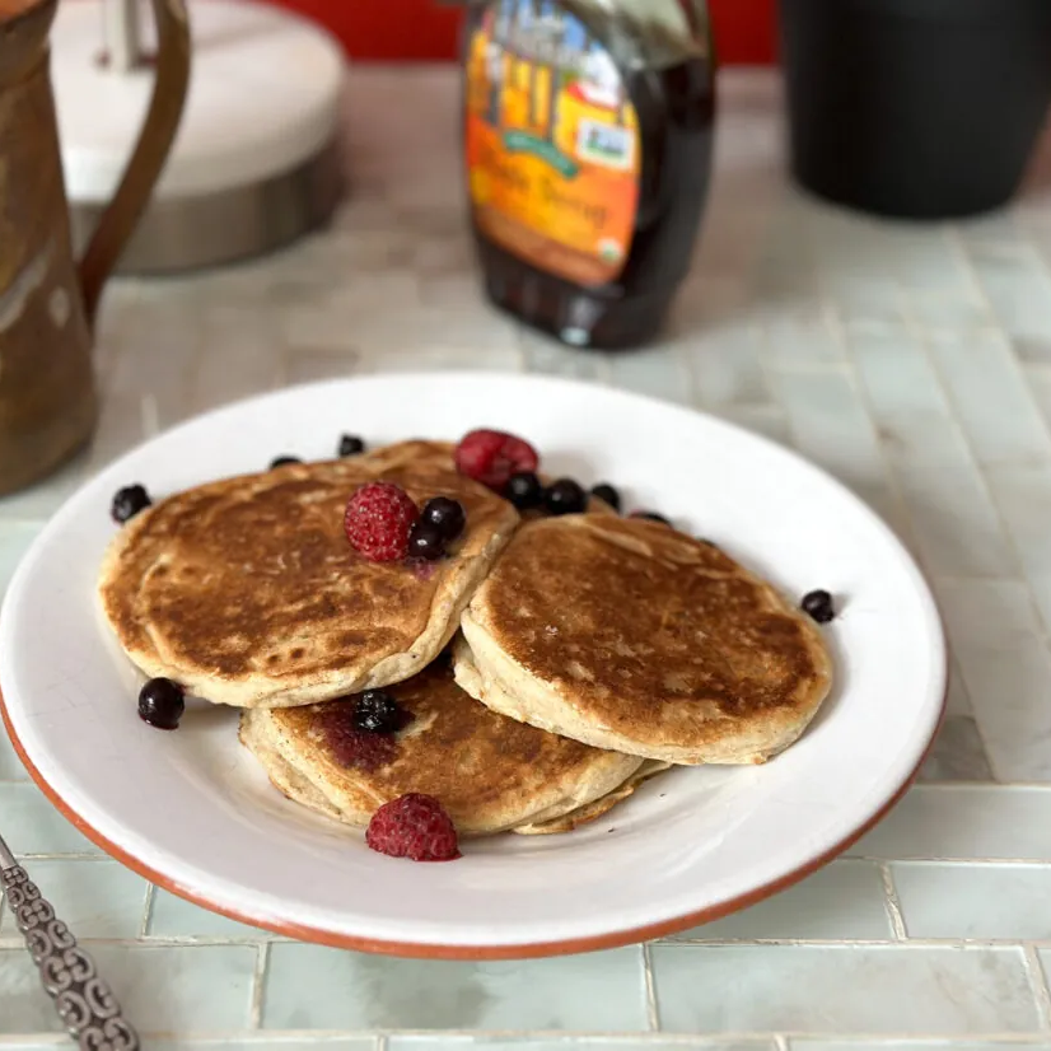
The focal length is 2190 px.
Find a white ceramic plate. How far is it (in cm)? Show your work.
Position in the image: (512, 876)
Edges: (4, 713), (942, 673)
Span in the image = √((942 - 4)² + (713 - 673)²) = 939 px
True span ≈ 23.4 cm
Distance from the camera = focal length × true span / span in the image = 2190 × 23.4 / 939 = 54.6 cm
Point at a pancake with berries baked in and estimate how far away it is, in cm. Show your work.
Position in the image: (434, 758)
Edges: (239, 734), (654, 770)
Span in the image = √((654 - 239)² + (770 - 734)²) = 417 px
True span ≈ 10.3 cm
Distance from the camera = focal length × true span / span in the image = 2190 × 10.3 / 417 = 54.1 cm
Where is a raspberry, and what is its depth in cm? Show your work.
Position in the image: (414, 830)
Edges: (369, 822), (457, 837)
Span in the image = √((457 - 369)² + (837 - 822)²) = 89 px
True span ≈ 2.1 cm
Distance from the camera = focal length × true span / span in the image = 2190 × 2.1 / 89 = 51.7 cm
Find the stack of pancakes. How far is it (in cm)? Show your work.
Position in the image: (458, 645)
Edges: (98, 588), (823, 697)
Span in the image = √((823 - 98)² + (697 - 588)²) = 733 px
True span ≈ 18.6 cm
Distance from the camera = focal length × true span / span in the image = 2190 × 18.6 / 733 = 55.6 cm
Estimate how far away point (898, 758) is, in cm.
53.2
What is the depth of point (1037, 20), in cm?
80.2
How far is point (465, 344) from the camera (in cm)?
79.2
